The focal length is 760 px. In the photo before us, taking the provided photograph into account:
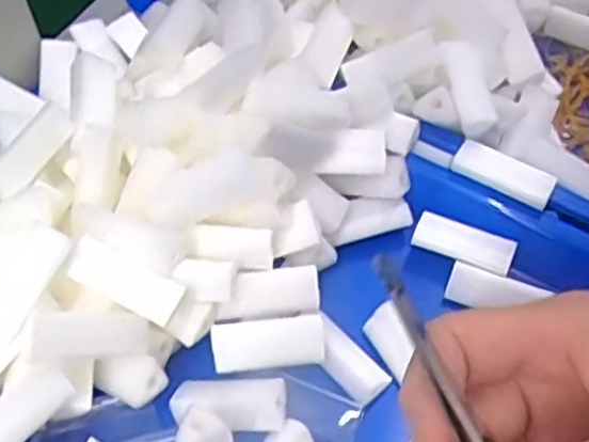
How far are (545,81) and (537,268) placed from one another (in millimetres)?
104

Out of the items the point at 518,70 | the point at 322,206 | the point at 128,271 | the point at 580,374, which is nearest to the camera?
the point at 580,374

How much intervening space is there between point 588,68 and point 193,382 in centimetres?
27.8

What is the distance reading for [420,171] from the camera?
0.365 m

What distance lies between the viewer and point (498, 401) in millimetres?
232

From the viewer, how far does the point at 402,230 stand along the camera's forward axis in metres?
0.365

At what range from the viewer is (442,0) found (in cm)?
37.2

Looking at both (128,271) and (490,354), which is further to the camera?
(128,271)

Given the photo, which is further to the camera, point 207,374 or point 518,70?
point 518,70

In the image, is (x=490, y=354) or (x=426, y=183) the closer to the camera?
(x=490, y=354)

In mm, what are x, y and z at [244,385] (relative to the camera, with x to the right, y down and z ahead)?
(-20, 66, 306)

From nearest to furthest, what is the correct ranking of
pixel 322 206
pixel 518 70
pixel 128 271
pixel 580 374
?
pixel 580 374 < pixel 128 271 < pixel 322 206 < pixel 518 70

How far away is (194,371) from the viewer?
315mm

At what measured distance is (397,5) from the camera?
366mm

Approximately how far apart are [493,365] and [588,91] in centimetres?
24.6

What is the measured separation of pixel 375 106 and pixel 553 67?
140mm

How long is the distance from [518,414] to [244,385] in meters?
0.115

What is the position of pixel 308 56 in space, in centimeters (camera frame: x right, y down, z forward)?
(0.7, -7.6, 35.0)

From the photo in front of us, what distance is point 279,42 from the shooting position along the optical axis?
0.353 metres

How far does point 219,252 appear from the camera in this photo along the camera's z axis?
31.5 cm

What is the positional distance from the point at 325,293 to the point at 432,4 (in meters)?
0.149

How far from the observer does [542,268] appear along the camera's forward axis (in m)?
0.350

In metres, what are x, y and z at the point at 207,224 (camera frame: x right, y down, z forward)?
(-0.037, 0.002, 0.320)
